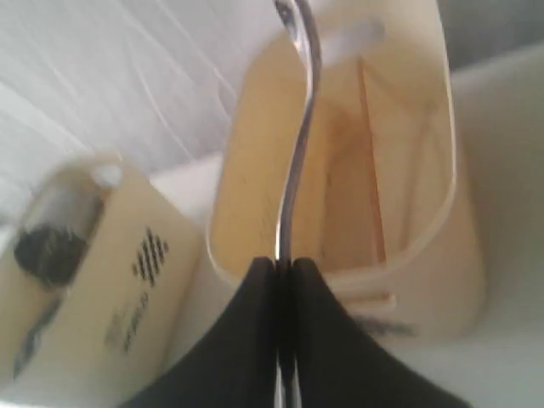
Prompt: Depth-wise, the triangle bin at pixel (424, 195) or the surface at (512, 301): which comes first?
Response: the surface at (512, 301)

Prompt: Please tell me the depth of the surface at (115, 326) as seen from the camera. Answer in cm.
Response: around 41.0 centimetres

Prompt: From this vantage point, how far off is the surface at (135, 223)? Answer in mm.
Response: around 457 millimetres

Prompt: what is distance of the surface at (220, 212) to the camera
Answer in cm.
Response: around 34.1 centimetres

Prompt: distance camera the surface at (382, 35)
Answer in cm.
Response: around 38.0 centimetres

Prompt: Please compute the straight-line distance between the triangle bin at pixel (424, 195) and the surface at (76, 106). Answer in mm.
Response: around 551 millimetres

